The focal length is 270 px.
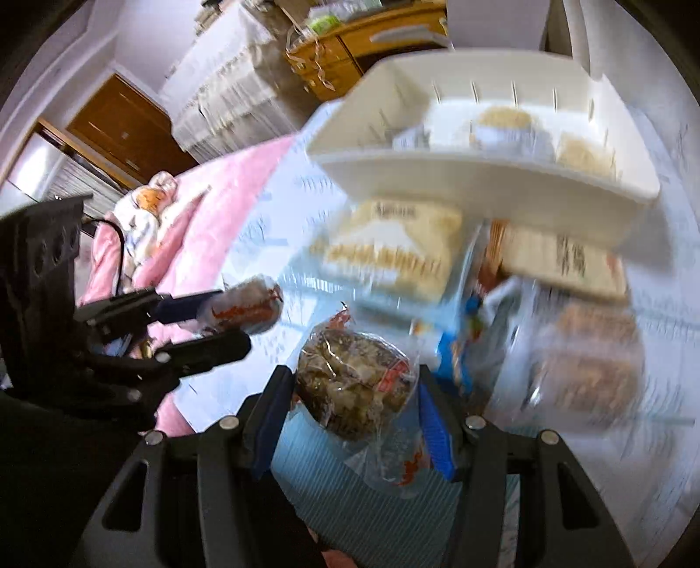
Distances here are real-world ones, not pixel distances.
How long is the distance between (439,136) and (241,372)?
38.6 centimetres

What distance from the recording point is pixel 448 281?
0.18 meters

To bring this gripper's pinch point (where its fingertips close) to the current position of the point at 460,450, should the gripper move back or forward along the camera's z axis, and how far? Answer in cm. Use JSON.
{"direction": "back", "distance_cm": 6.2}

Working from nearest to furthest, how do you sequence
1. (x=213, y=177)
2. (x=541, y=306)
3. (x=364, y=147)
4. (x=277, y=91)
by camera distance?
(x=541, y=306) → (x=364, y=147) → (x=213, y=177) → (x=277, y=91)

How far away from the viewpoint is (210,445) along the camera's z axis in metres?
0.06

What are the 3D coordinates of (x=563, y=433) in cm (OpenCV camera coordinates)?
(15.5, 9.7, 13.1)

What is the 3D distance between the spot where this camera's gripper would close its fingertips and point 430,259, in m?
0.11

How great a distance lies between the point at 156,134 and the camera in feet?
6.74

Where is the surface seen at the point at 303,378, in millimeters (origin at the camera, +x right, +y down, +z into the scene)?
(-21, 35, 116)

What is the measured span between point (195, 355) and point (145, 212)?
4.447 feet

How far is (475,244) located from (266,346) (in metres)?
0.24

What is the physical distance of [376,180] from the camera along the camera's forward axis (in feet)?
0.74

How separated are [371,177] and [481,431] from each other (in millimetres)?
219

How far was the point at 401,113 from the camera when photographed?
0.33 metres

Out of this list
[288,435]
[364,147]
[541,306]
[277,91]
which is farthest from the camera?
[277,91]

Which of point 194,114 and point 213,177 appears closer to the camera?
point 213,177

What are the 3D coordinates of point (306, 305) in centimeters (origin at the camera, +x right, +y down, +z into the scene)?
(-4.7, 0.5, 28.3)

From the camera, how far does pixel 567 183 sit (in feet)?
0.38

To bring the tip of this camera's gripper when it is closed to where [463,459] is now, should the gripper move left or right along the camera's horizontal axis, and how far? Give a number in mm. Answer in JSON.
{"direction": "right", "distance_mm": 32}

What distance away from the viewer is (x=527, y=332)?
0.17 meters

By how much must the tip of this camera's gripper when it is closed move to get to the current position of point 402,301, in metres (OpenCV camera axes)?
(0.035, -0.036, 0.056)

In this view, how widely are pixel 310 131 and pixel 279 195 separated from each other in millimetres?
175

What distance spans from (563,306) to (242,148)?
6.733 ft

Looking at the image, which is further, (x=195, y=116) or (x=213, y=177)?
(x=195, y=116)

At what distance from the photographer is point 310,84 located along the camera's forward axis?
1049 mm

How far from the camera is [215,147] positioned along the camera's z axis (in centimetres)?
168.4

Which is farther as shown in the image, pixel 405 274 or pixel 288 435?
pixel 288 435
